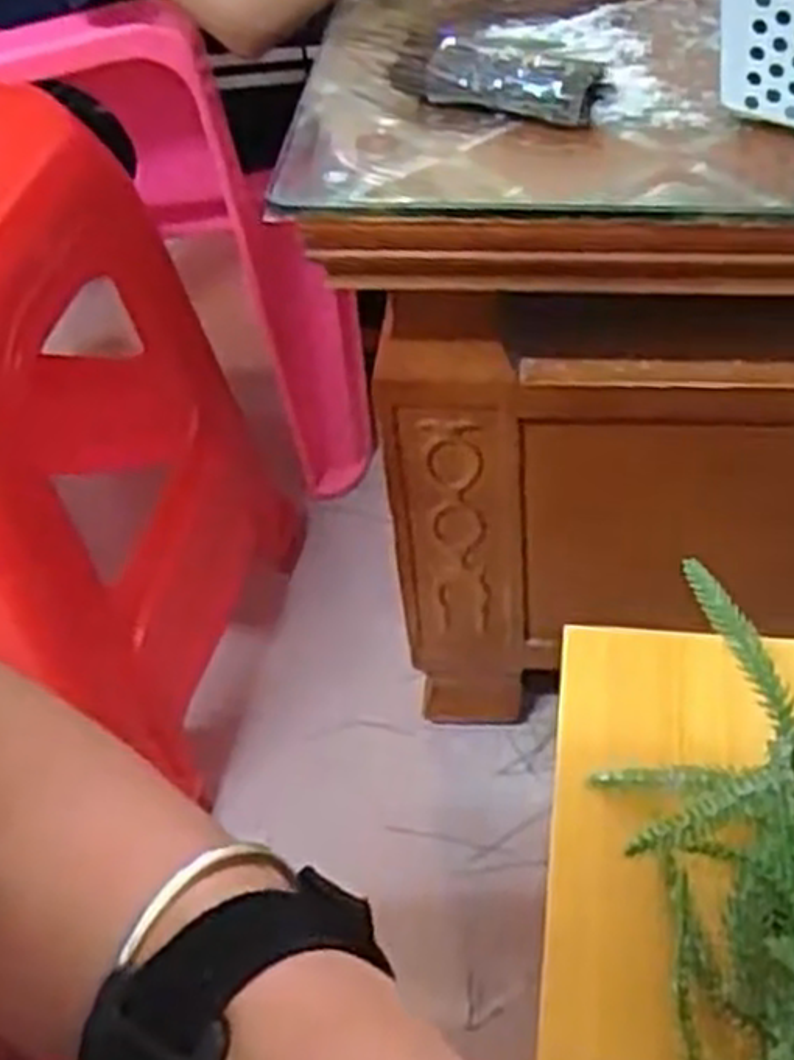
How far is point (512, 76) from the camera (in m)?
0.621
